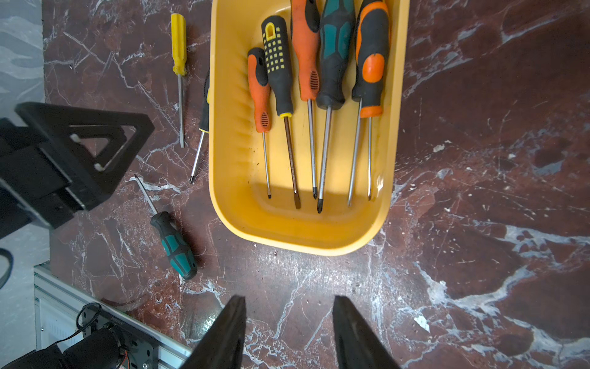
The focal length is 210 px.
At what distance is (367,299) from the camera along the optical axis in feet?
0.74

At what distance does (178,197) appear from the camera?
0.31 m

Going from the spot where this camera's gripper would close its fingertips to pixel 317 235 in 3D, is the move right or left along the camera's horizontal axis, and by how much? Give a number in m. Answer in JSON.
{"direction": "right", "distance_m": 0.027}

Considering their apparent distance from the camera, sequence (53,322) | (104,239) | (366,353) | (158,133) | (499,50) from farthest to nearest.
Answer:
(53,322)
(104,239)
(158,133)
(499,50)
(366,353)

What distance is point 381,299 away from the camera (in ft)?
0.72

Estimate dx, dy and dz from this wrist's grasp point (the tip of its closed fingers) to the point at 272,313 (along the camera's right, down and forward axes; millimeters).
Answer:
(-20, 104, 173)

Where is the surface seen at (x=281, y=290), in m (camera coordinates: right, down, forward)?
(-0.009, 0.124, 0.262)

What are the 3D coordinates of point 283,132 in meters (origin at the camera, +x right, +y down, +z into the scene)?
(-0.005, -0.057, 0.243)

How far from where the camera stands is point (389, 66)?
0.16m

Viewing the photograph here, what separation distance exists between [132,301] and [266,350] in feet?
0.87

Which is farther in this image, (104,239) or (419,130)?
(104,239)

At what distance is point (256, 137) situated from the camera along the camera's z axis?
0.25m

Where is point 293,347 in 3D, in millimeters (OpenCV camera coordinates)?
(7, 190, 260)

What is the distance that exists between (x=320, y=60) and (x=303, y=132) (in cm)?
6.8

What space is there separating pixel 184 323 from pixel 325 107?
362 mm

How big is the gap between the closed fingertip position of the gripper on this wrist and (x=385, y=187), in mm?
102

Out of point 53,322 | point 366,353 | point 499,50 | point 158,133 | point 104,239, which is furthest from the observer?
point 53,322

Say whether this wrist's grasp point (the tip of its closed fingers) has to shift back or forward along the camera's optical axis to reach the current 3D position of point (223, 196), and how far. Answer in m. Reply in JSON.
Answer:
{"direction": "forward", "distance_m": 0.120}

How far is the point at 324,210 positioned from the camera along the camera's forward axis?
9.11 inches

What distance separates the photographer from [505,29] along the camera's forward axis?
0.562 feet

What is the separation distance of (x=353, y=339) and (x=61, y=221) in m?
0.18

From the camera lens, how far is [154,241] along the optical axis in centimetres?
33.9

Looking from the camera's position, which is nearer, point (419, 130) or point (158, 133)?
point (419, 130)

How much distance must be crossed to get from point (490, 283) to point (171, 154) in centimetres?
39.9

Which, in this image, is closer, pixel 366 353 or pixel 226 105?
pixel 366 353

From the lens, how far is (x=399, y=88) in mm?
143

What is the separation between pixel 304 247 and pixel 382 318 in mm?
128
